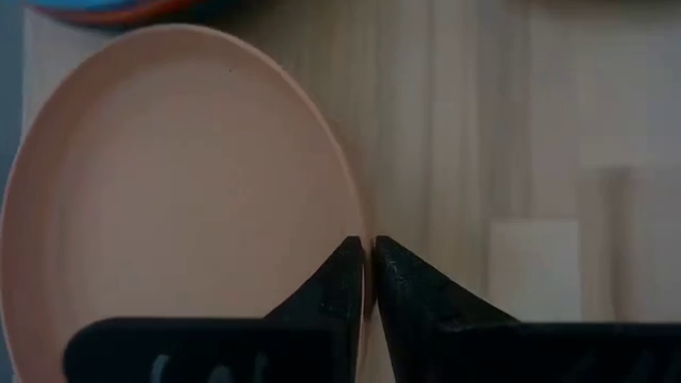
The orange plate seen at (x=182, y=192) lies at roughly 0.148 m from the camera.
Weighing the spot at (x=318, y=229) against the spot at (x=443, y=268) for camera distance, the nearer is the spot at (x=318, y=229).
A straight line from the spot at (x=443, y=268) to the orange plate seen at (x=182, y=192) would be 0.126 m long.
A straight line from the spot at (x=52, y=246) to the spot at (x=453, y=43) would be 0.220 m long.
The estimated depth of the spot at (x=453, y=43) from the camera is 0.172 m.
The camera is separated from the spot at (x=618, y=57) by 0.158 m.
